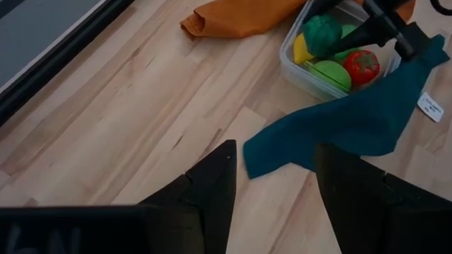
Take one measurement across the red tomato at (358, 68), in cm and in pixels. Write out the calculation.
True size ≈ 4.9 cm
Edges: (349, 73), (376, 59)
Size in pixels = √((376 − 349)² + (73 − 59)²) = 30 px
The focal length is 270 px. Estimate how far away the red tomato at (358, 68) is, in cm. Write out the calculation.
Distance = focal length × true size / size in pixels = 270 × 4.9 / 30 = 44.1 cm
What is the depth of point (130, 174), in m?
0.355
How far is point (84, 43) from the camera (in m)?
0.398
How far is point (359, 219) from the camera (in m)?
0.071
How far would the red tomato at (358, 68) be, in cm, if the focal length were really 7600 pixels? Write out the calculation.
Distance = focal length × true size / size in pixels = 7600 × 4.9 / 30 = 1241.3 cm
